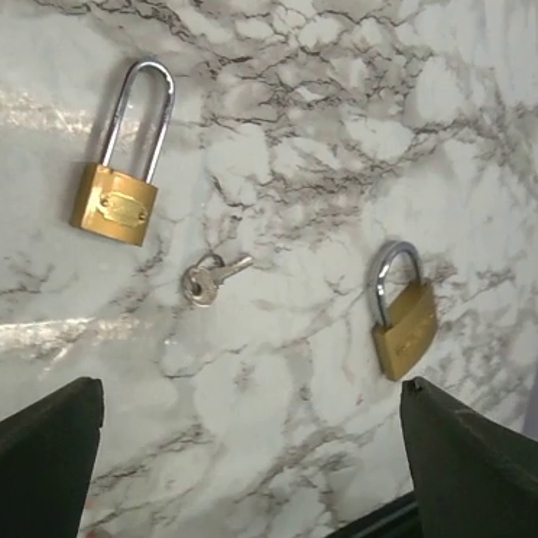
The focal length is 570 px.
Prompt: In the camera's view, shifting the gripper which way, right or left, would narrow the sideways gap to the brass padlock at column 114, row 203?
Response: Left.

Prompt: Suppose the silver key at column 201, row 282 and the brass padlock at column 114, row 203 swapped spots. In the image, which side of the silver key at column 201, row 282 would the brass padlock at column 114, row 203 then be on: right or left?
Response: Right.

